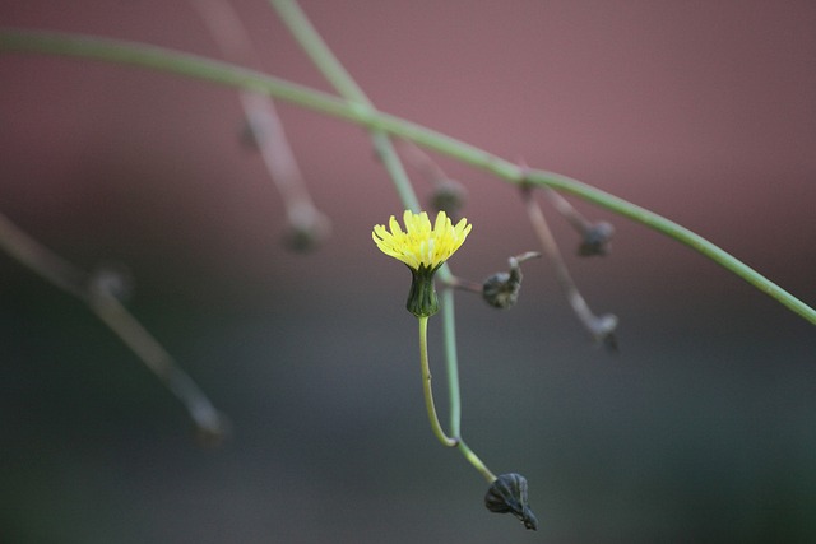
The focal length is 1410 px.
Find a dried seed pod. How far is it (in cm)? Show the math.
Location: (510, 498)
Edge pixels: (495, 480), (537, 528)
Span in pixels = √((537 - 495)² + (528 - 480)²) = 64 px
True span ≈ 1.2 cm
Distance from the camera = focal length × true span / span in pixels = 1410 × 1.2 / 64 = 26.4 cm
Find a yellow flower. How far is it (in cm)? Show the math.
Location: (421, 252)
Edge pixels: (421, 316), (422, 212)
Span in pixels = √((422 - 421)² + (316 - 212)²) = 104 px
True span ≈ 2.0 cm
Distance from the camera = focal length × true span / span in pixels = 1410 × 2.0 / 104 = 27.1 cm
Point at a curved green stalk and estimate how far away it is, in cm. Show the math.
Location: (427, 385)
Edge pixels: (417, 317), (443, 445)
Span in pixels = √((443 - 417)² + (445 - 317)²) = 131 px
True span ≈ 2.4 cm
Distance from the camera = focal length × true span / span in pixels = 1410 × 2.4 / 131 = 25.8 cm
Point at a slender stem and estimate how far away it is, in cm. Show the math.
Location: (564, 272)
Edge pixels: (522, 189), (612, 342)
Span in pixels = √((612 - 522)² + (342 - 189)²) = 178 px
True span ≈ 3.9 cm
Distance from the camera = focal length × true span / span in pixels = 1410 × 3.9 / 178 = 30.9 cm
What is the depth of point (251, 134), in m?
0.381
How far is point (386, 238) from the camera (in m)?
0.266
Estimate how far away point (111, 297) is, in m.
0.365
